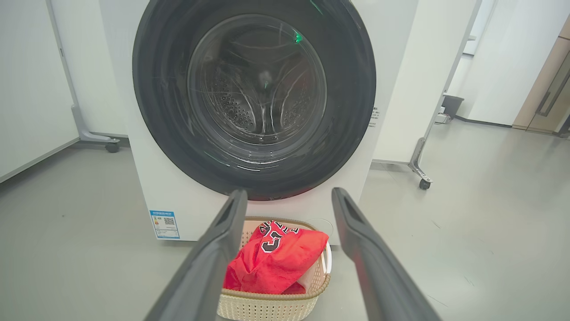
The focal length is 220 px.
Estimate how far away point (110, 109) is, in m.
0.987
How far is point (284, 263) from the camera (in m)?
0.470
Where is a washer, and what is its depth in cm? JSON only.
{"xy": [246, 74], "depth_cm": 49.4}
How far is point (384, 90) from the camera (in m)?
0.477
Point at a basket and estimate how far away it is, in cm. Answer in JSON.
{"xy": [244, 306], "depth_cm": 44.8}
